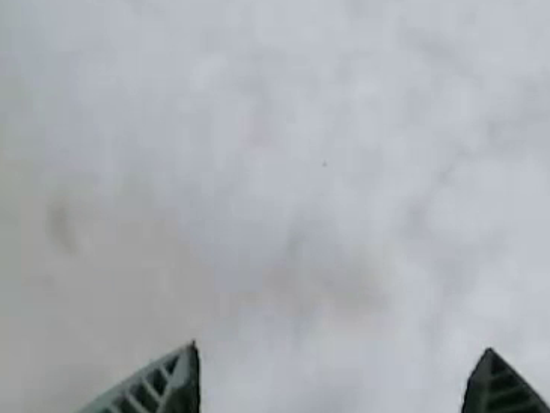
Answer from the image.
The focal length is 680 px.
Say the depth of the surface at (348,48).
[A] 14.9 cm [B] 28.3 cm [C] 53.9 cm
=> A
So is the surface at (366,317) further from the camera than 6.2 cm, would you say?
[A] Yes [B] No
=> A
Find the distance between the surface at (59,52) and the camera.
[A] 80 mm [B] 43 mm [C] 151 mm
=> C
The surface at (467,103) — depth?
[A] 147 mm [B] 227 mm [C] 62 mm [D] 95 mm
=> A
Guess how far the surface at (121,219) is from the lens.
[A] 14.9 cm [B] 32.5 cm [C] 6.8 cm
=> A
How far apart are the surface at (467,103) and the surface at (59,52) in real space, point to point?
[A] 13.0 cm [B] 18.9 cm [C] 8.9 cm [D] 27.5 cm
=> C
